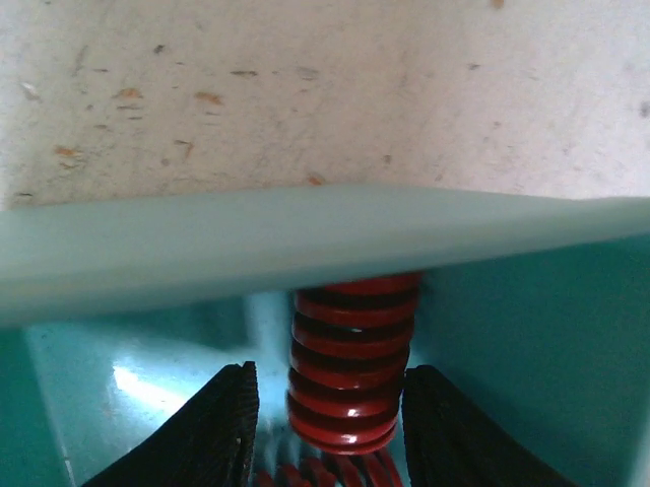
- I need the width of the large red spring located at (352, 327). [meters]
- 0.026 meters
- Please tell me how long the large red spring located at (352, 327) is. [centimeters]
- 3.9 centimeters
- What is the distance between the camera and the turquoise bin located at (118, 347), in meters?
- 0.096 meters
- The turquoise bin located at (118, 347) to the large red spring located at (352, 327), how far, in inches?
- 2.3 inches
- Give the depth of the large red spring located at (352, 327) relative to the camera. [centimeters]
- 8.6 centimeters
